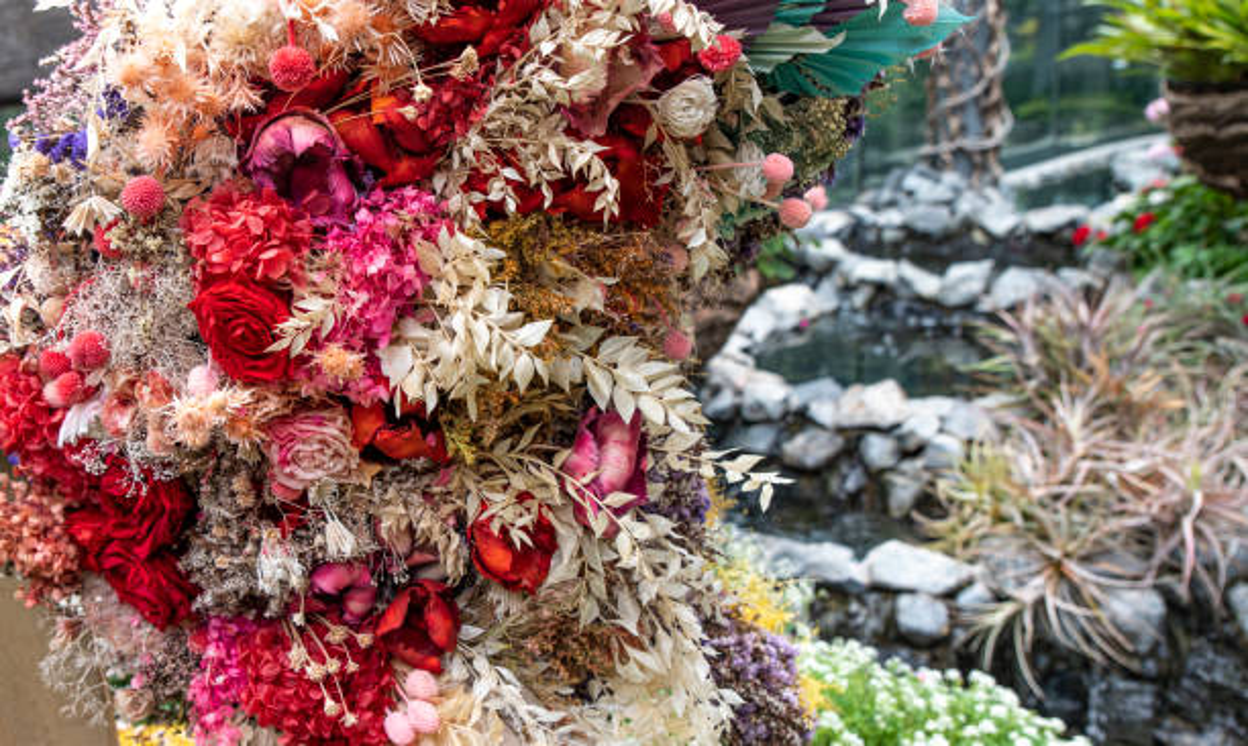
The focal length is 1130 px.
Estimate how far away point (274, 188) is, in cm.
104.2
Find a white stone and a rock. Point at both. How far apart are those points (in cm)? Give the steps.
White stone: pixel (916, 569), depth ≈ 267.6 cm
Rock: pixel (812, 561), depth ≈ 278.7 cm
Offset in the image plane ≈ 22.8 cm
Depth offset = 278.7 − 267.6 = 11.1 cm
Distance = √(offset in the image plane² + depth offset²) = √(22.8² + 11.1²) = 25.4 cm
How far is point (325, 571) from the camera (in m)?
1.101
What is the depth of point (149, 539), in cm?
111.1
